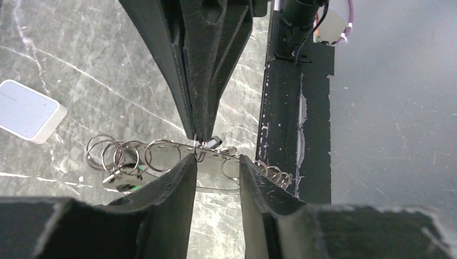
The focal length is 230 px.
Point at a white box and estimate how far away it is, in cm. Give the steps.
Location: (27, 110)
Opposite edges: (15, 135), (37, 91)
Span in pixels = √((37 - 15)² + (135 - 91)²) = 49 px
Actual span ≈ 7.2 cm
Distance = focal length × actual span / span in pixels = 230 × 7.2 / 49 = 33.8 cm
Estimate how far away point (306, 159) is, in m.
0.368
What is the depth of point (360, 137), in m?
0.387
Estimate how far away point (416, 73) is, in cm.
43.7
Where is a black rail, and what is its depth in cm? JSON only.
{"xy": [296, 108], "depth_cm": 39.9}
